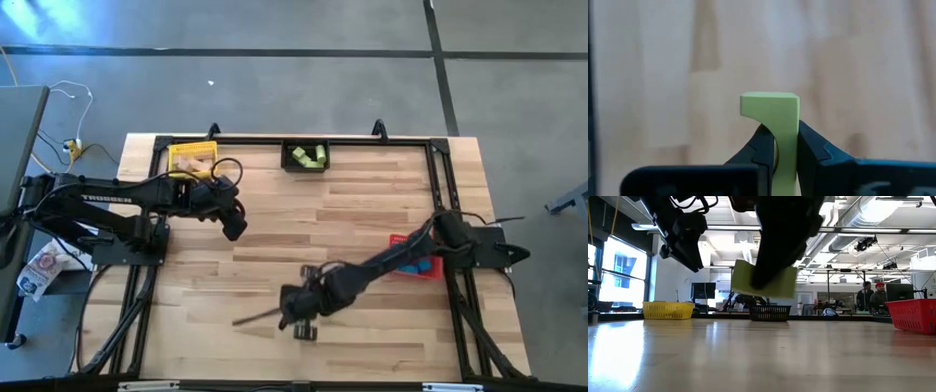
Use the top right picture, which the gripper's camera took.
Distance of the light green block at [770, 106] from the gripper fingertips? It's 2.8 cm.
